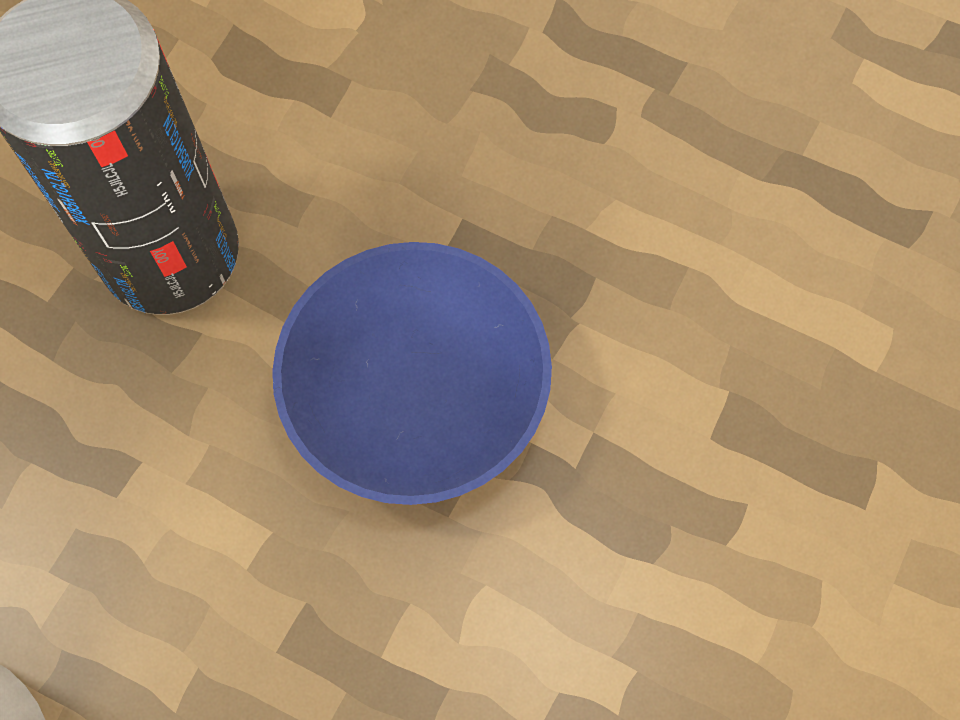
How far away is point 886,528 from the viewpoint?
0.467 meters

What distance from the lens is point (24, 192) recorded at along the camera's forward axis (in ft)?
1.699

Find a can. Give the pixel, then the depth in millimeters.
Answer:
[115, 150], 387 millimeters

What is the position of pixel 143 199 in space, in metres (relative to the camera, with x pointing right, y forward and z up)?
(-0.105, 0.416, 0.050)

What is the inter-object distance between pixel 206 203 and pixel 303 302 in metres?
0.048

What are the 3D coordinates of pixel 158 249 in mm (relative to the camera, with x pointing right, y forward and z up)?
(-107, 447, 37)

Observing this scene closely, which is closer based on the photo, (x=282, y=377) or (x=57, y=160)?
(x=57, y=160)

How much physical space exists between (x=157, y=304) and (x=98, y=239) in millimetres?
53

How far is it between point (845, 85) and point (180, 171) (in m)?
0.266

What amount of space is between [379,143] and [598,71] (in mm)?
92

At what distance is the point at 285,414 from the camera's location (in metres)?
0.454

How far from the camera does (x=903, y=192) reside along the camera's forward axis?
0.512 m

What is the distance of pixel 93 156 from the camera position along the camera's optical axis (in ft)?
1.264

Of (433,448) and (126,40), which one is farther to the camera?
(433,448)

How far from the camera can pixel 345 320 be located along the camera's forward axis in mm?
483

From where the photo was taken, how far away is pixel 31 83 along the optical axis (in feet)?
1.243

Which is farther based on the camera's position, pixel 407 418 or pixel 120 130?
pixel 407 418

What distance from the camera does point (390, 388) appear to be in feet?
1.586
